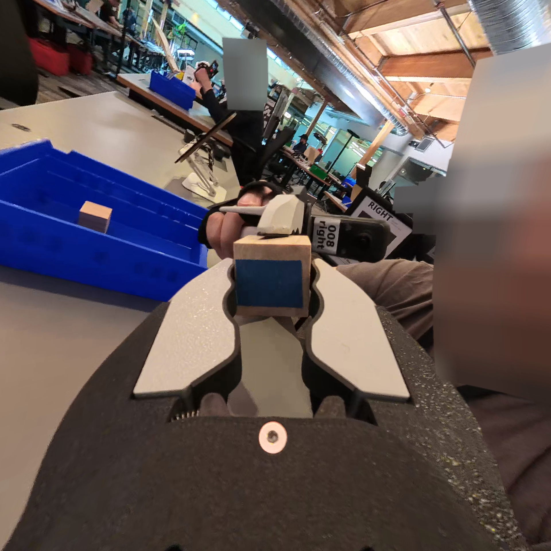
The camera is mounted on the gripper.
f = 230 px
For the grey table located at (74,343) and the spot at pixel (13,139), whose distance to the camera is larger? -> The spot at pixel (13,139).
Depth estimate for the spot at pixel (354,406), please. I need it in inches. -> 2.5 inches.
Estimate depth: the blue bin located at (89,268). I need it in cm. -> 31.6 centimeters.
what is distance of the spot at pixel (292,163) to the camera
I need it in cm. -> 497.4 centimeters.
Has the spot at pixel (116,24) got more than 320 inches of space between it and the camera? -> No.
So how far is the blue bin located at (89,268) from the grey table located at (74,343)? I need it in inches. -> 4.0 inches.
